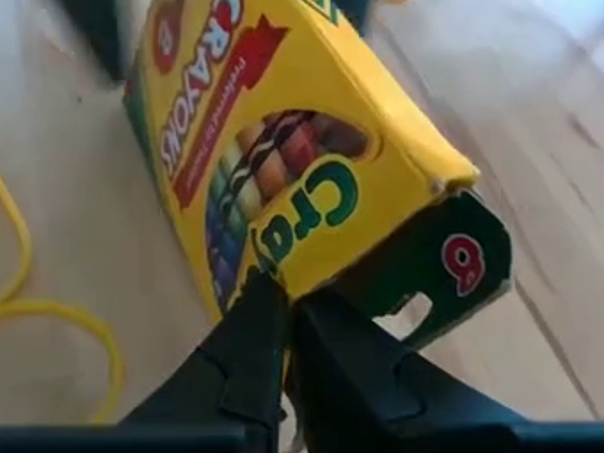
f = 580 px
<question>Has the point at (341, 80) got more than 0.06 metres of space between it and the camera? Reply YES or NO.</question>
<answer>YES</answer>
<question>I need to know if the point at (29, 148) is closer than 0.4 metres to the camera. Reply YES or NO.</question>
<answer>YES</answer>
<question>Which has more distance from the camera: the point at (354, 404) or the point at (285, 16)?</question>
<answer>The point at (285, 16)</answer>
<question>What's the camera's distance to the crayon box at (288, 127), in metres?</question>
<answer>0.101 metres</answer>
